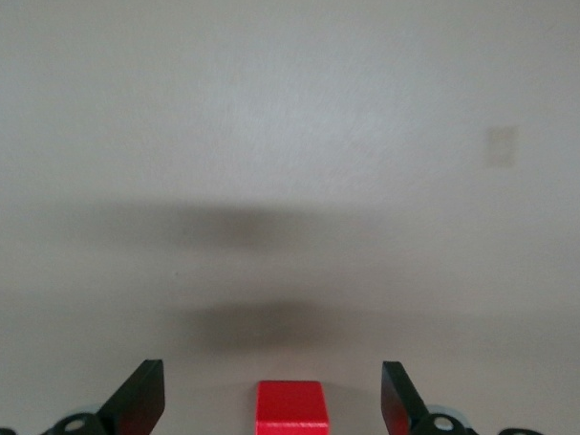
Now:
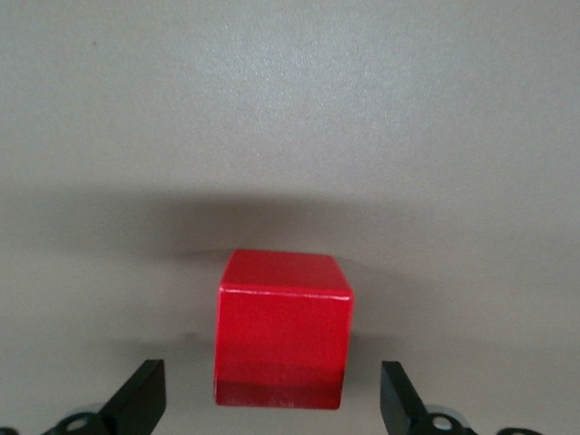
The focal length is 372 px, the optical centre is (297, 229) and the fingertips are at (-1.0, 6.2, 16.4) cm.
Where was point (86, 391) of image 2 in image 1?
out of view
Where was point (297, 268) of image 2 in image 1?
[298, 398]
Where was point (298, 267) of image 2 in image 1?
[299, 397]
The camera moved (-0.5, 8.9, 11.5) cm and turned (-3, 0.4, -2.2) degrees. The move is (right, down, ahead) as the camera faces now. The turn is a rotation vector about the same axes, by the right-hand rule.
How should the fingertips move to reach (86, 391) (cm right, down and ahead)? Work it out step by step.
Same point in image 1: out of view, so can't triangulate
Estimated depth ≈ 17.6 cm
Right of the camera ≈ -10.1 cm
Down from the camera ≈ 7.8 cm
Offset = (right, down, depth) - fingertips = (-10.1, 7.8, 17.6) - (-1.0, 6.2, 16.4) = (-9.1, 1.6, 1.2) cm
Would the fingertips close on that exact spot? no
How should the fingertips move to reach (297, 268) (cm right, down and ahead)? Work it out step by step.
Same point in image 1: (298, 398)
Lens distortion: small
With the camera's turn undone = (298, 398) rotated by (3, -0.4, 2.2) degrees = (289, 375)
Disparity in y = 375 - 268 = 107 px
Pixels from centre = 375 - 229 = 146 px
Depth = (focal length × move down - pixels from centre × move ahead) / disparity = (372 × 8.9 - 146 × 11.5) / 107 = (3310.8 - 1679) / 107 = 1631.8 / 107 = 15.3 cm
Right of the camera = (x - centre x) × depth / focal length = (297 - 297) × 15.3 / 372 = 0.0 cm
Down from the camera = (y - centre y) × depth / focal length = (268 - 229) × 15.3 / 372 = 1.6 cm
Offset = (right, down, depth) - fingertips = (0.0, 1.6, 15.3) - (-1.0, 6.2, 16.4) = (1.0, -4.6, -1.1) cm
Would the fingertips close on that exact spot? no
